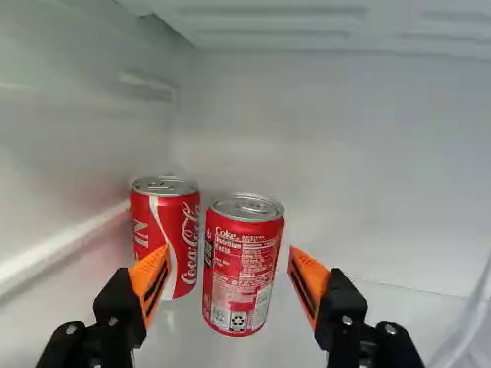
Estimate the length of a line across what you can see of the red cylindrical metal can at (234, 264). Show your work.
Actual size ≈ 5.2 cm
Edge pixels: (204, 261), (274, 268)
Apparent size = √((274 - 204)² + (268 - 261)²) = 70 px
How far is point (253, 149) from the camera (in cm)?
26.3
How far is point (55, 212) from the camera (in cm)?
14.4
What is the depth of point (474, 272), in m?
0.255
